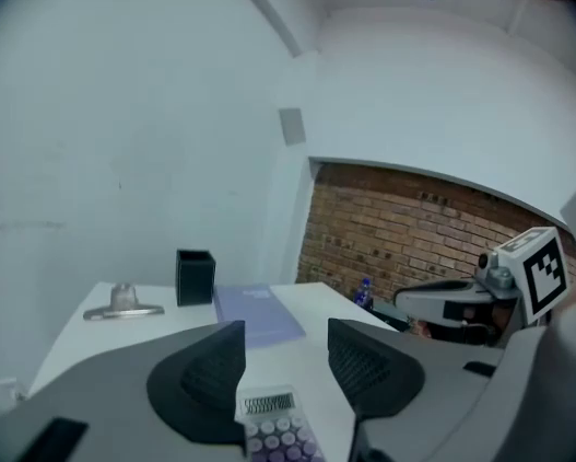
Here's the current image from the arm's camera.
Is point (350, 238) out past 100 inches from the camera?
No
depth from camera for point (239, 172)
Roughly 33.5 inches
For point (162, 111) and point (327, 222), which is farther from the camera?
Point (327, 222)
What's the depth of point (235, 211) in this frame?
Roughly 34.9 inches
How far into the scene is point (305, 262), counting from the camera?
Roughly 52.6 inches
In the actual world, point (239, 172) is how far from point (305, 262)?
Roughly 33.5 inches
